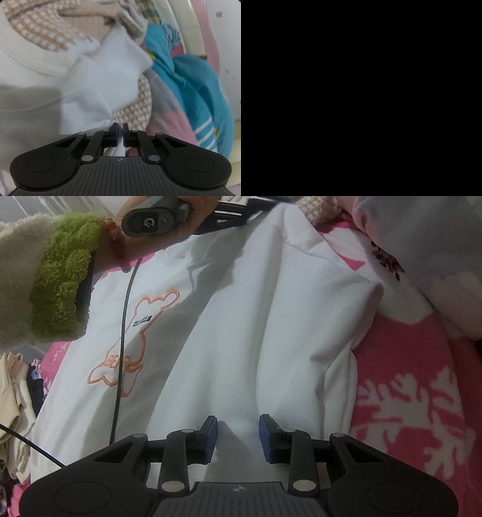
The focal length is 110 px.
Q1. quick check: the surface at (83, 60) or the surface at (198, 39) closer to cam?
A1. surface at (83, 60)

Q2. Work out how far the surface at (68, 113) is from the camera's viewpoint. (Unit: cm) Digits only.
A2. 10.0

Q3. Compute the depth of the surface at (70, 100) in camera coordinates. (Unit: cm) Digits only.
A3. 10.0

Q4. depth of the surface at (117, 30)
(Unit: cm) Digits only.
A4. 18.4

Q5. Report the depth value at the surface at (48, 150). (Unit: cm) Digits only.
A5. 6.2

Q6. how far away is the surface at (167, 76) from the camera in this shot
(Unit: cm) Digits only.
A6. 26.3

